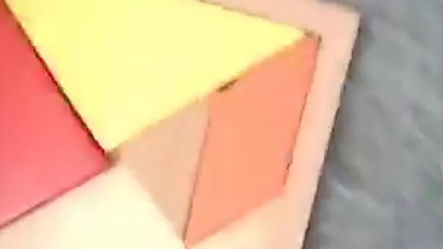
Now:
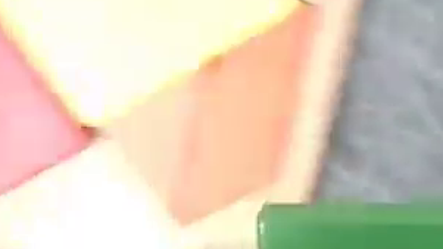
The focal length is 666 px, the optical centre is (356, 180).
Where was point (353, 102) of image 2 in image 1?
[351, 125]
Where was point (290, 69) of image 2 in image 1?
[296, 92]
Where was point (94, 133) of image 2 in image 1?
[112, 161]
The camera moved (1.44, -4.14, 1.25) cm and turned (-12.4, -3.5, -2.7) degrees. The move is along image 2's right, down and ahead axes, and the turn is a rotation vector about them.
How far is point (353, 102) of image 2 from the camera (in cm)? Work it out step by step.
In image 1: (351, 125)
Lens distortion: small
With the camera's turn undone = (351, 125) rotated by (12.4, 3.5, 2.7) degrees = (399, -25)
Parallax in y = -25 - 102 = -127 px
Pixels from centre = -25 - 180 = -205 px
Depth = (focal length * move down - pixels from centre * move ahead) / parallax = (666 * (-4.14) - (-205) * 1.25) / (-127) = (-2757.24 - (-256.25)) / (-127) = -2500.99 / (-127) = 19.7 cm
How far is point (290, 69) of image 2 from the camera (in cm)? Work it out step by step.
In image 1: (296, 92)
Lens distortion: small
With the camera's turn undone = (296, 92) rotated by (12.4, 3.5, 2.7) degrees = (343, -63)
Parallax in y = -63 - 69 = -132 px
Pixels from centre = -63 - 180 = -243 px
Depth = (focal length * move down - pixels from centre * move ahead) / parallax = (666 * (-4.14) - (-243) * 1.25) / (-132) = (-2757.24 - (-303.75)) / (-132) = -2453.49 / (-132) = 18.6 cm
